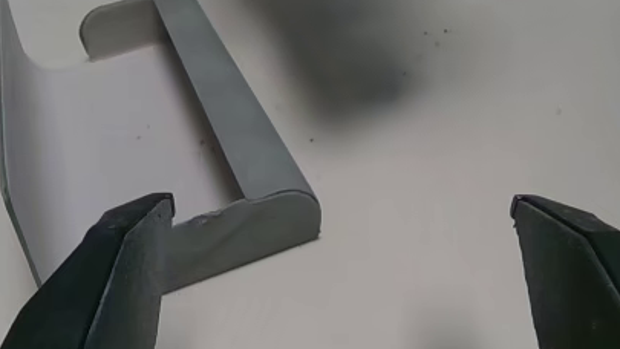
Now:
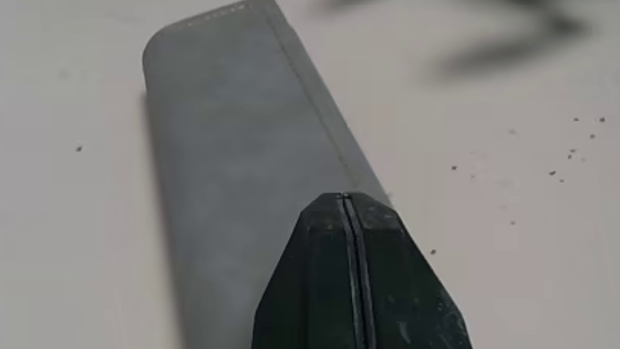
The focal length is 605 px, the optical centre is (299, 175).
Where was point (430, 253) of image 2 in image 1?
[310, 145]
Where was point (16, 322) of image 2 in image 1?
out of view
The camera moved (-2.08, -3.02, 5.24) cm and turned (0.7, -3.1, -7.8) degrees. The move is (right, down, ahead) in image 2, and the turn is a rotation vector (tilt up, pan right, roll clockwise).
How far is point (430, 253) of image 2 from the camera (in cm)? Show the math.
In image 1: (310, 145)
Lens distortion: small
Without the rotation = (310, 145) rotated by (-0.7, 3.1, 7.8) degrees = (346, 156)
Parallax in y = 156 − 253 = -97 px
Pixels from centre = 156 − 175 = -19 px
Depth = (focal length × move down − pixels from centre × move ahead) / parallax = (605 × (-3.02) − (-19) × 5.24) / (-97) = (-1827.1 − (-99.56)) / (-97) = -1727.54 / (-97) = 17.8 cm
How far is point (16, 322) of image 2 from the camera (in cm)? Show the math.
In image 1: out of view, so can't triangulate
Depth ≈ 16.4 cm
